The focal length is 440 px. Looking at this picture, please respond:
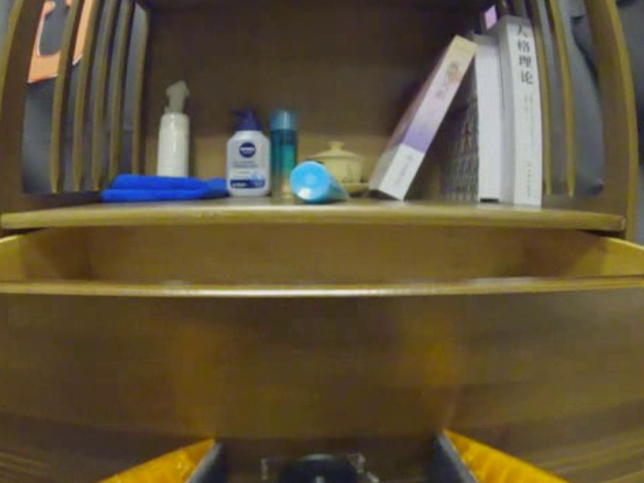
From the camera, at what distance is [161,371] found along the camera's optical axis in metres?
0.13

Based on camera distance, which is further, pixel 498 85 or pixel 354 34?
pixel 354 34

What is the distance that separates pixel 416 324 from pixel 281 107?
561 mm

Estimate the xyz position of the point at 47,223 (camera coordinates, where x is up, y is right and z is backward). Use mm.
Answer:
(20, -216, -297)

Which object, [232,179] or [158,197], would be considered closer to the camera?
[158,197]

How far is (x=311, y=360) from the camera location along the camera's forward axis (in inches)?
5.28

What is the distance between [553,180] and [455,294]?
1.235 feet

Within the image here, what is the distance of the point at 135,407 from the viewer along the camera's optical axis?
13.6 cm

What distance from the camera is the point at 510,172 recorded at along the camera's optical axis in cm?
45.1

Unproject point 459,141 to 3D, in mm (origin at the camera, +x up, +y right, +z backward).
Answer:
(150, 176, -536)

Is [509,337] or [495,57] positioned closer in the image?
[509,337]

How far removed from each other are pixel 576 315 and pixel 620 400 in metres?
0.06

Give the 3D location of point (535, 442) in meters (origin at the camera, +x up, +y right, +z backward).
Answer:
(-0.093, 0.088, -0.146)

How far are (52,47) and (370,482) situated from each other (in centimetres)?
119.9

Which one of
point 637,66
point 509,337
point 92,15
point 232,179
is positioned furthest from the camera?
point 637,66

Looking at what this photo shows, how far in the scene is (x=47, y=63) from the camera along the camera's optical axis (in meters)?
0.85

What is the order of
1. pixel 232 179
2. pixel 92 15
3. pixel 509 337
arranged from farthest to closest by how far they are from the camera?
pixel 232 179
pixel 92 15
pixel 509 337

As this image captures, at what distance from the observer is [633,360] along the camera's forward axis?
141 millimetres

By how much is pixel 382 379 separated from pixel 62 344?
0.368 feet

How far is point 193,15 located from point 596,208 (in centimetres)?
64.9

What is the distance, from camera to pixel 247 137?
58.1 cm

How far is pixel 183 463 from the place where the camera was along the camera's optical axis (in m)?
0.12

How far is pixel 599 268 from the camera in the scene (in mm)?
294
